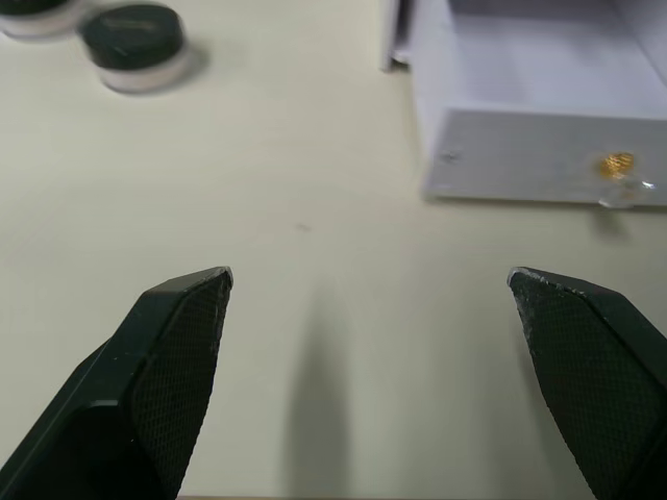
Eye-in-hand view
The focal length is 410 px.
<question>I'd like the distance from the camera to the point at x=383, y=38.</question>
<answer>23.0 cm.</answer>
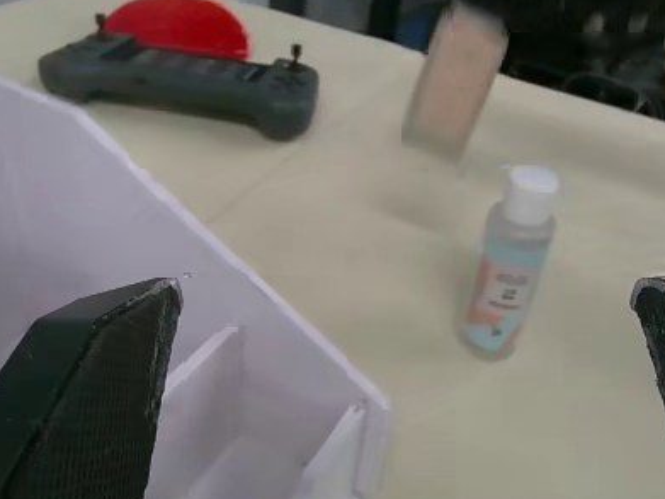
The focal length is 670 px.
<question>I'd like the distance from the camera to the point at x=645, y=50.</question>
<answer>32.7 cm.</answer>
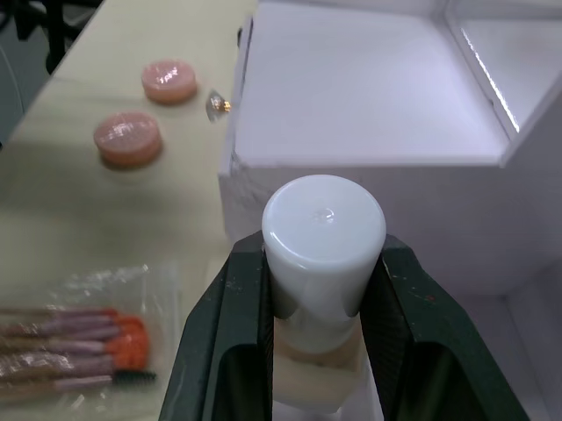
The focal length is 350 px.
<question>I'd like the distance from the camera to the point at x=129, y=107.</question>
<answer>33.4 cm.</answer>
